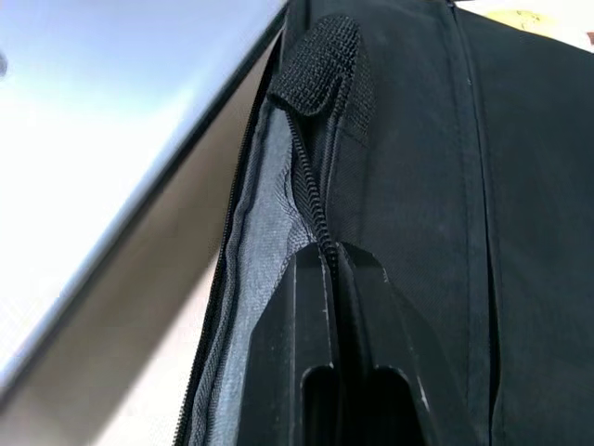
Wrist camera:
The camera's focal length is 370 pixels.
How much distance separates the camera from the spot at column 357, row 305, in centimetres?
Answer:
7
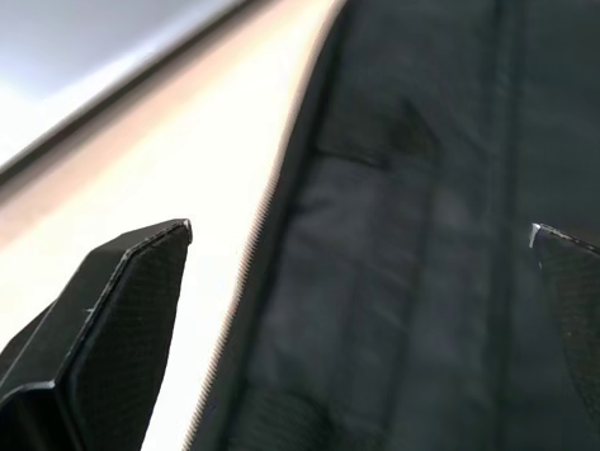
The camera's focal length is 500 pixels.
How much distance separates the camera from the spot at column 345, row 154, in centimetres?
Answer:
21
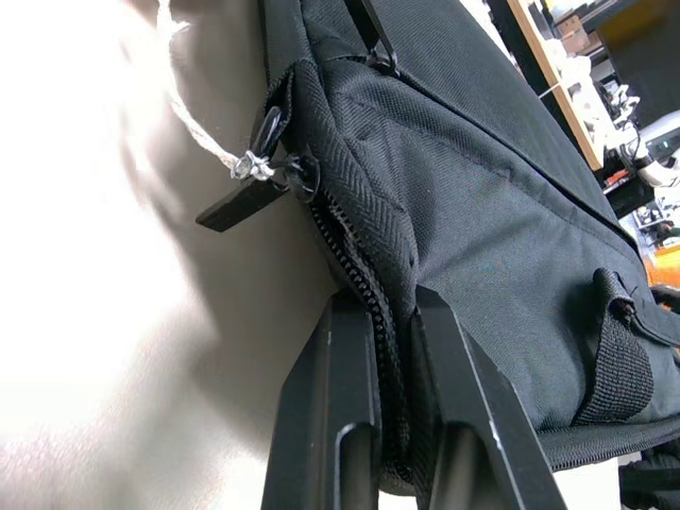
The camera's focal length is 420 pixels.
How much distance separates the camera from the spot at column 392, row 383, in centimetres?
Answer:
7
